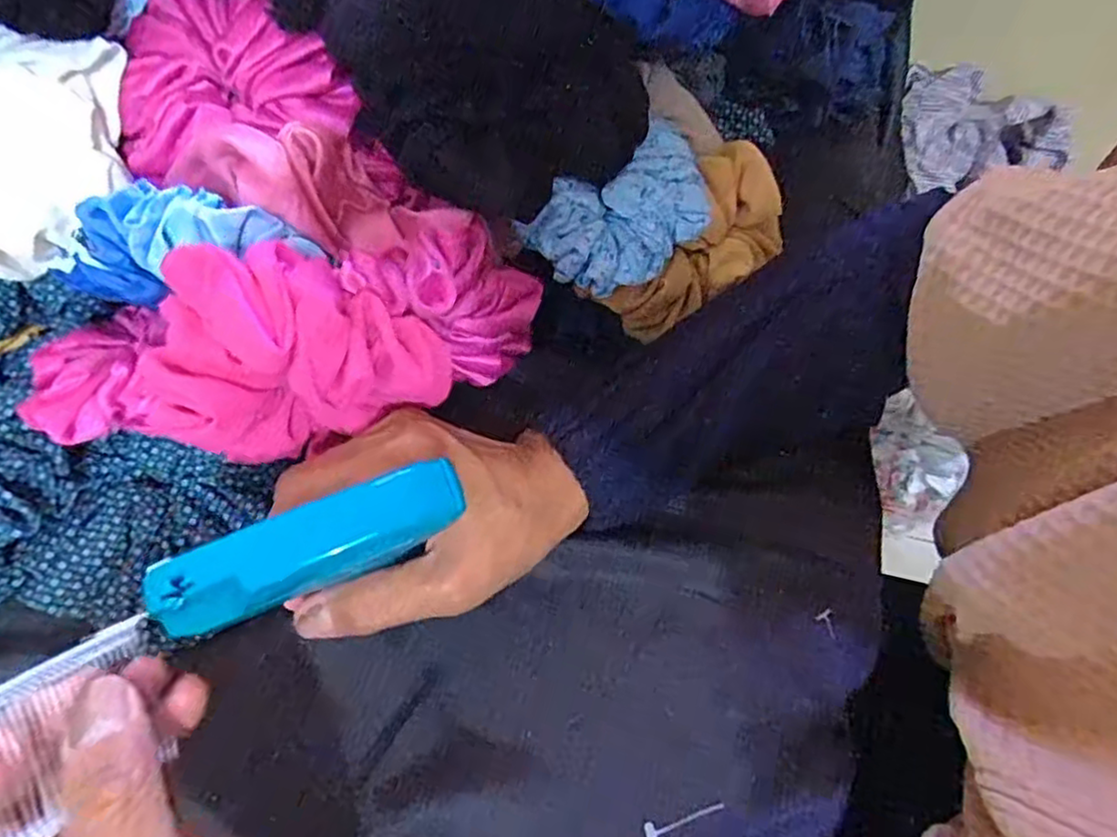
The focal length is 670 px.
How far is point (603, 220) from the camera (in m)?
0.321
